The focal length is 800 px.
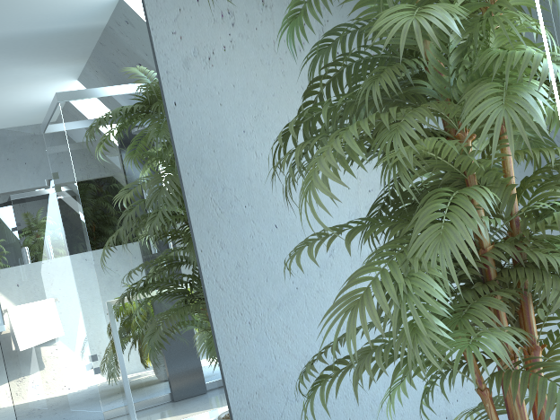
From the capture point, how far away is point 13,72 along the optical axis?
2.48 metres

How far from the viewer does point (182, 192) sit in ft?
8.66

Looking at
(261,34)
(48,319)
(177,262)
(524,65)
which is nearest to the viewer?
(524,65)

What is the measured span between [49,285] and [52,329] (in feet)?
0.44

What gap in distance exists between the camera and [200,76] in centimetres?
268

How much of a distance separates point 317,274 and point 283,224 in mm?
211

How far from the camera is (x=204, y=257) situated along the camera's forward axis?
2629mm

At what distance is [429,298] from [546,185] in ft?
1.91

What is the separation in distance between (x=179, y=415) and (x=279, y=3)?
1445 millimetres

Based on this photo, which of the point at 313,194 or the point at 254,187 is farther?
the point at 254,187

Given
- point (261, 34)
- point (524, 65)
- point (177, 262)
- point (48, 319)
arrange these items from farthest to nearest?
1. point (261, 34)
2. point (177, 262)
3. point (48, 319)
4. point (524, 65)

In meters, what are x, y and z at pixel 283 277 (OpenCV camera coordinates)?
(0.01, 0.23, 2.72)

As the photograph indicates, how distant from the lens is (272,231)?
8.94ft

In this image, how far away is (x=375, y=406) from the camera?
2798 mm

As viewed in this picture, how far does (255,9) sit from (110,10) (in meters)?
0.49

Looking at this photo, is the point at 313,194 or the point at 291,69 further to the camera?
the point at 291,69

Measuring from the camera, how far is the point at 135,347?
2536 mm

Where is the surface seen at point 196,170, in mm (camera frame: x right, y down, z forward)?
(-273, -128, 2647)

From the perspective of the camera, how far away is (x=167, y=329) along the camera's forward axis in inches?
101

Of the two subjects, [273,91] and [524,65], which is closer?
[524,65]

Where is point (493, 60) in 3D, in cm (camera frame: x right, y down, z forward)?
(40, -28, 148)

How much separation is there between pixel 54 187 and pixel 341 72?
104cm

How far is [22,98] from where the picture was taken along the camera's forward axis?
2488 mm
